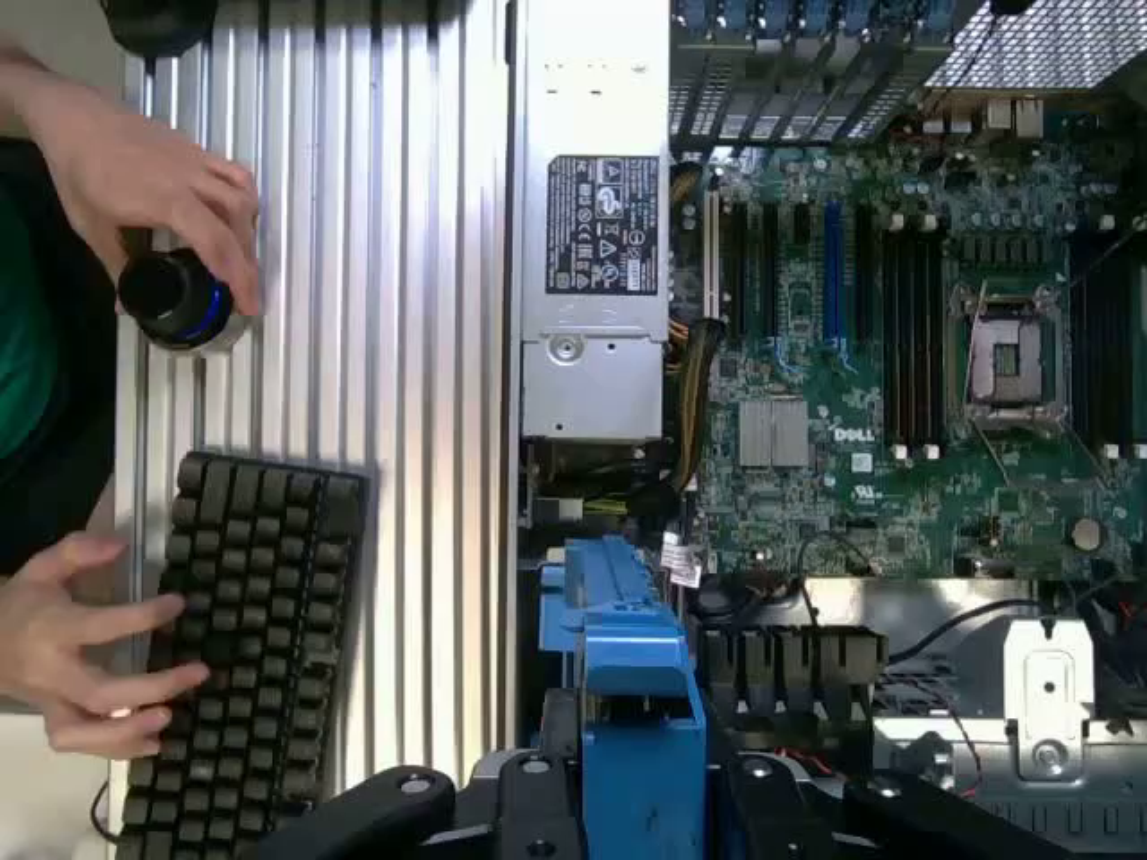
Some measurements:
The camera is 0.48 metres above the table.
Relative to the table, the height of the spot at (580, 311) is 0.17 metres.
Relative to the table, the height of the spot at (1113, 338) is 0.03 metres.
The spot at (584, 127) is 0.17 metres above the table.
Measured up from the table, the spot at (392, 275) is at 0.00 metres.
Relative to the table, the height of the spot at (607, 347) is 0.17 metres.
